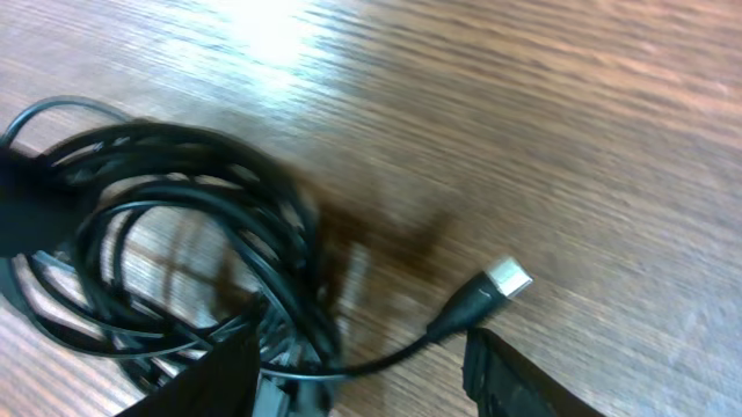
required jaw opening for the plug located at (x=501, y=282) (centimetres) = 1.1
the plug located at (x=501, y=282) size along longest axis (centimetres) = 3.4
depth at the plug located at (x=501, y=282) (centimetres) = 10.7
